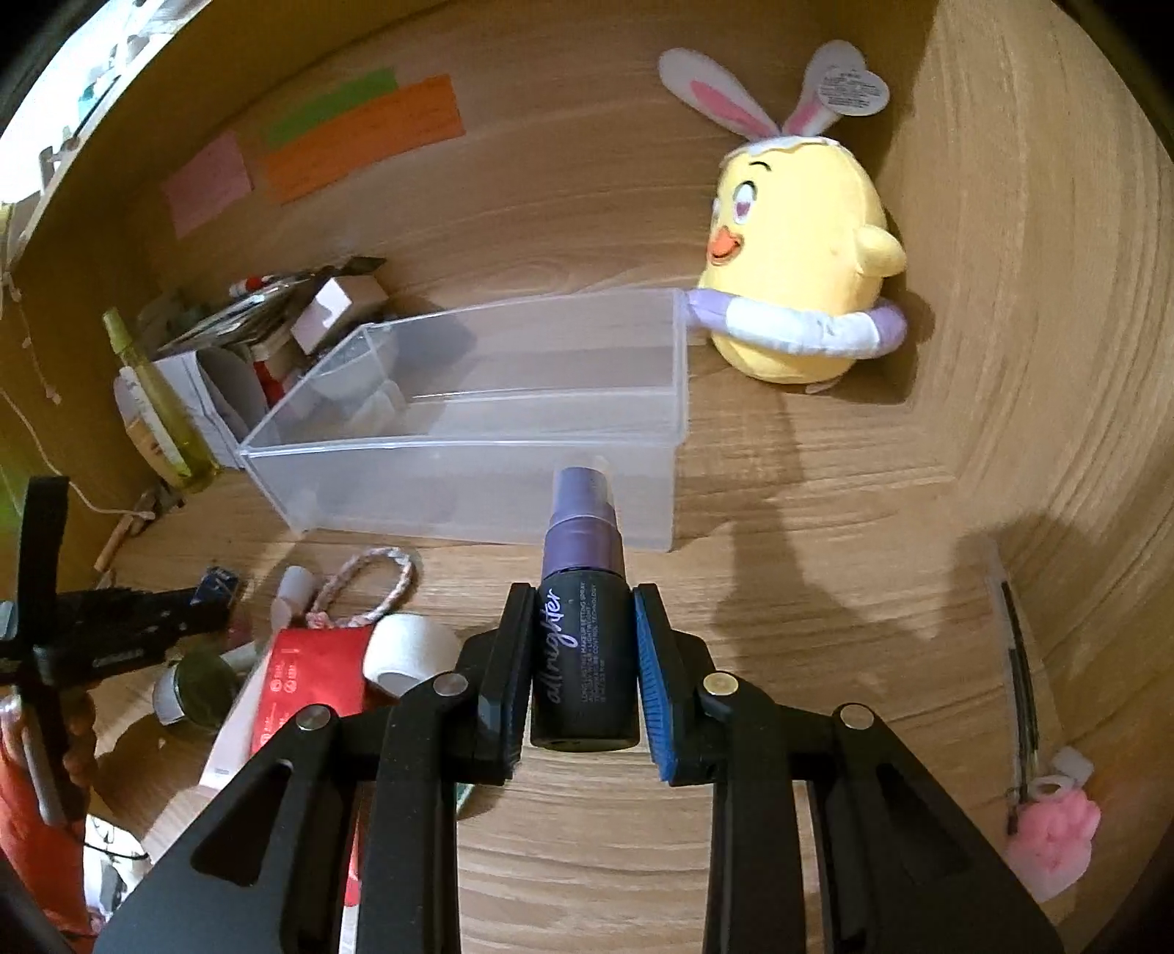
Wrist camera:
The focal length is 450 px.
| true width of the purple-capped bottle | 2.3 cm |
| sensor-to-white tape roll seen at 409,647 distance | 15.9 cm |
| farther target (the purple-capped bottle, the yellow chick plush seen at 800,236) | the yellow chick plush |
| distance from the white tape roll seen at 409,647 to the purple-capped bottle seen at 585,641 | 9.4 cm |
